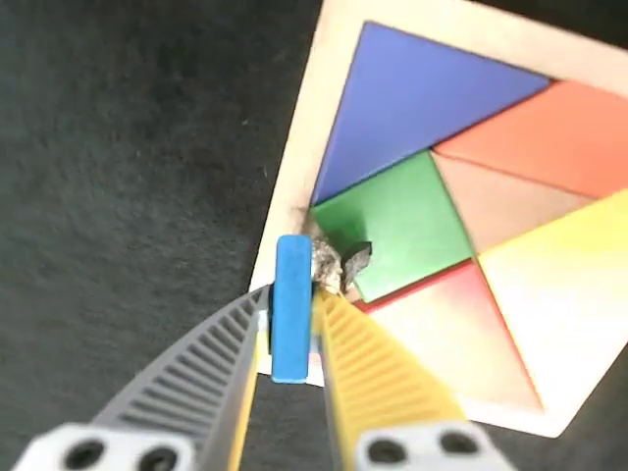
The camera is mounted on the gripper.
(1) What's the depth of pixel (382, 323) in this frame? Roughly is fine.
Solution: About 136 mm.
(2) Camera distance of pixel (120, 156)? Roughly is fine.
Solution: About 125 mm.
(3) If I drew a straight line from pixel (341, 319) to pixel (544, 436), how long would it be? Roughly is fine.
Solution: About 108 mm.
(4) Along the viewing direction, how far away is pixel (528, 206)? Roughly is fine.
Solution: About 120 mm.
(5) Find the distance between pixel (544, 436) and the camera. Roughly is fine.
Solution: About 163 mm.
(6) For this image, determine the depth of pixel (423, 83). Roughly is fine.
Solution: About 107 mm.
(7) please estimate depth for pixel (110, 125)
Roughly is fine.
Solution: About 121 mm.
